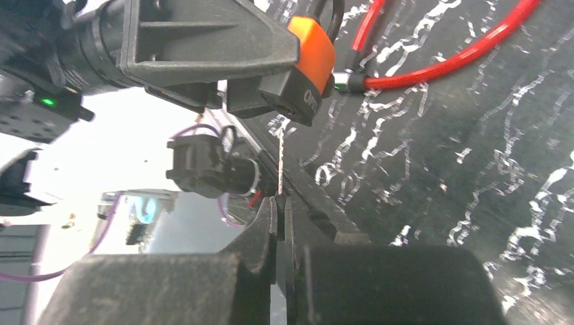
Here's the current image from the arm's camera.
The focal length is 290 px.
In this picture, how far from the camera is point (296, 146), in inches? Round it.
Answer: 18 inches
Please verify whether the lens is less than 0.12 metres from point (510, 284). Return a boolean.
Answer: False
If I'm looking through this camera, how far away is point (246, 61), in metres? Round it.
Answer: 0.13 metres
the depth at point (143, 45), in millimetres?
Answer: 141 millimetres
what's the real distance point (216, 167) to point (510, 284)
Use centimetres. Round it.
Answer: 35 centimetres
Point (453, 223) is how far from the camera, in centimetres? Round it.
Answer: 27 centimetres
